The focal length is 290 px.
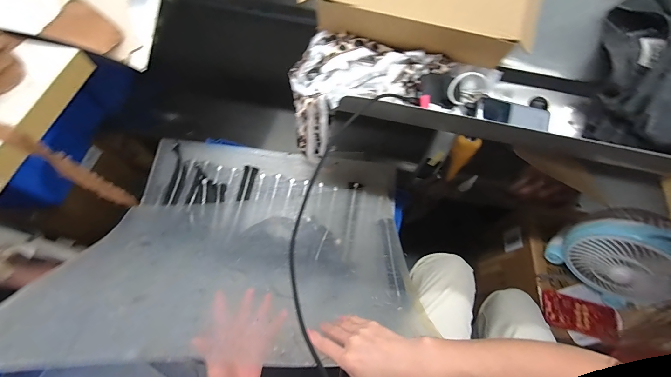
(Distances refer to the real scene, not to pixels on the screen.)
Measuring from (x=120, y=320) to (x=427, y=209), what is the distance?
70.6cm

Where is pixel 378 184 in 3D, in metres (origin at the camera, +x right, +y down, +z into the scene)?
(0.112, -0.012, 0.766)

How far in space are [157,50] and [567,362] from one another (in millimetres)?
1233

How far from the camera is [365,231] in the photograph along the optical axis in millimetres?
698

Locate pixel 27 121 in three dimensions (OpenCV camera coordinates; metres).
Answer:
(-0.457, -0.100, 0.433)

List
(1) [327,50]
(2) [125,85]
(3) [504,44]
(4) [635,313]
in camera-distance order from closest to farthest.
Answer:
(3) [504,44] → (1) [327,50] → (4) [635,313] → (2) [125,85]

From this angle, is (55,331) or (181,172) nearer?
(55,331)

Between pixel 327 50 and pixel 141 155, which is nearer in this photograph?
pixel 327 50

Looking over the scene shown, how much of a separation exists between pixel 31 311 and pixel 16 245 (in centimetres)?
36.4

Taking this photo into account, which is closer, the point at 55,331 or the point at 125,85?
the point at 55,331

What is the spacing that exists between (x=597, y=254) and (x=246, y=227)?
31.20 inches

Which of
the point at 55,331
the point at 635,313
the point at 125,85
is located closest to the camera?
the point at 55,331

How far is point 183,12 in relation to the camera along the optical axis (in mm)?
937

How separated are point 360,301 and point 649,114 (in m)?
0.578

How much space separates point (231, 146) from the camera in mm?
773

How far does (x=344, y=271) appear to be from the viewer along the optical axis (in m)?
0.619

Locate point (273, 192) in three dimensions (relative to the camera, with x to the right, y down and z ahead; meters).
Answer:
(-0.155, 0.011, 0.734)

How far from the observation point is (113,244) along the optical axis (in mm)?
574

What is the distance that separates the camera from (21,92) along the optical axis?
0.449 m

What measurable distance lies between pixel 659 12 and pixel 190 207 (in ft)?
3.262

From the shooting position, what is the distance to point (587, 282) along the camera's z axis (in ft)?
2.365

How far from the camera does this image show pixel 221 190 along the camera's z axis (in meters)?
0.737

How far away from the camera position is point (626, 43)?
501 mm
